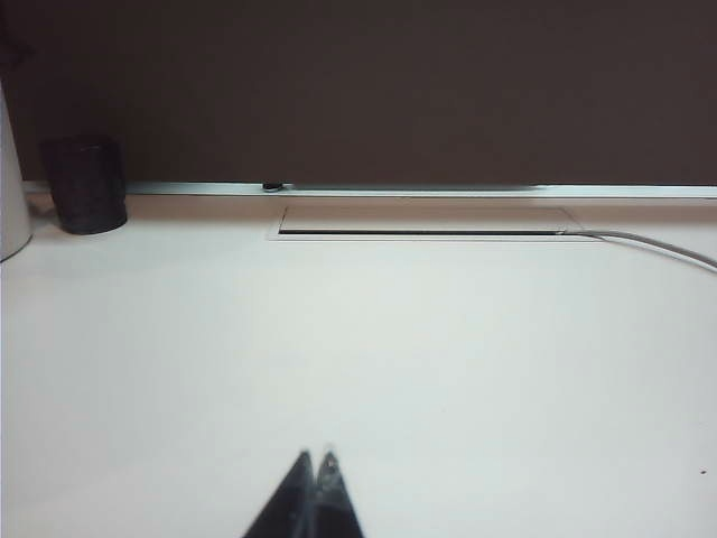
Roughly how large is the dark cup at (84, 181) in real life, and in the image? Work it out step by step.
True size: about 11.2 cm
Opposite edges: (78, 135), (92, 233)
Size in pixels = sqrt((92 - 78)^2 + (233 - 135)^2) = 99 px
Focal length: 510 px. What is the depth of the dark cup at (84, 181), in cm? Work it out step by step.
Depth = focal length * true size / size in pixels = 510 * 11.2 / 99 = 57.7 cm
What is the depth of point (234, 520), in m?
0.27
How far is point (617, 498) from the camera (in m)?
0.29
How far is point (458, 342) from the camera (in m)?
0.42
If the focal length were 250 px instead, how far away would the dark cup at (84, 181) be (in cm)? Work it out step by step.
Depth = focal length * true size / size in pixels = 250 * 11.2 / 99 = 28.3 cm
